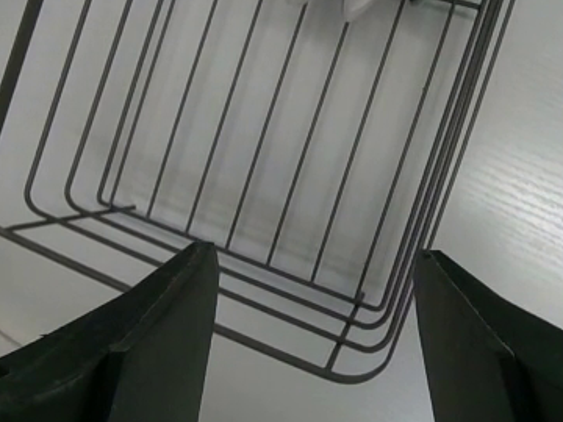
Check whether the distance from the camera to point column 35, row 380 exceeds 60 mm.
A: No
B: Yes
B
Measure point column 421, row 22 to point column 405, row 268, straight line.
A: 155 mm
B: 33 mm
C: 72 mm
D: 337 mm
A
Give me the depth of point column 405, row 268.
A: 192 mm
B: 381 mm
B
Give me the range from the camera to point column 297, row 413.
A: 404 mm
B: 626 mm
A
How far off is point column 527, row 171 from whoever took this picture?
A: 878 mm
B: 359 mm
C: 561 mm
B
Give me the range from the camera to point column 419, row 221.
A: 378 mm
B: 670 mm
A
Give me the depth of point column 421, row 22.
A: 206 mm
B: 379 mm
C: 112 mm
B
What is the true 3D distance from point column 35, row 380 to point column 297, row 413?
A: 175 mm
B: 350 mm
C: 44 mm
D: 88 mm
B
